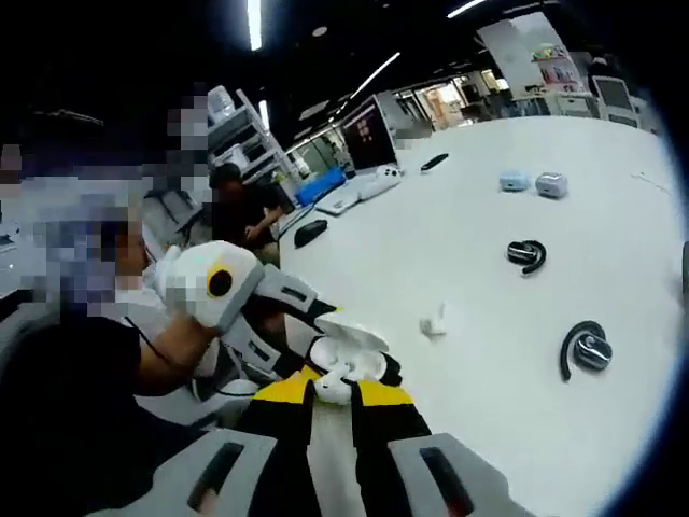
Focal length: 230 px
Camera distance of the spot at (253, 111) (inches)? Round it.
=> 62
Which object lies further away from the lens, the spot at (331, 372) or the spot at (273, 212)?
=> spot at (273, 212)
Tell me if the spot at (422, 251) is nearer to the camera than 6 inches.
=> no
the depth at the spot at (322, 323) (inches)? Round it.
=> 6
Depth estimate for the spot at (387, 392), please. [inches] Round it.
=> 4
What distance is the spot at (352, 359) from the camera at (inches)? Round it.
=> 6
